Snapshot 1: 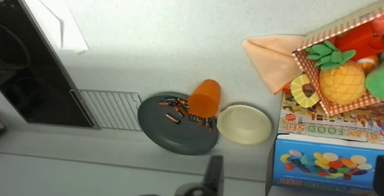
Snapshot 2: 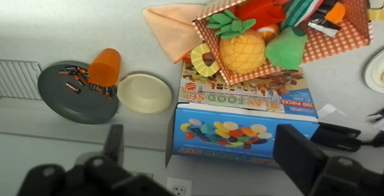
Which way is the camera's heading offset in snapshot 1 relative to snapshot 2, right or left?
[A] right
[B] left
[B] left
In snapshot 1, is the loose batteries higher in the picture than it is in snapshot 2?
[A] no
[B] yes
[A] no
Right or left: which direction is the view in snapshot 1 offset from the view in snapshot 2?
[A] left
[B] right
[A] left
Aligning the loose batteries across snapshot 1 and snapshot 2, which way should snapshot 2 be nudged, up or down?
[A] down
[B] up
[A] down
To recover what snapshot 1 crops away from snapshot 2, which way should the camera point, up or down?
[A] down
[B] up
[A] down
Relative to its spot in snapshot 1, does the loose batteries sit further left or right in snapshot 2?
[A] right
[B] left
[B] left
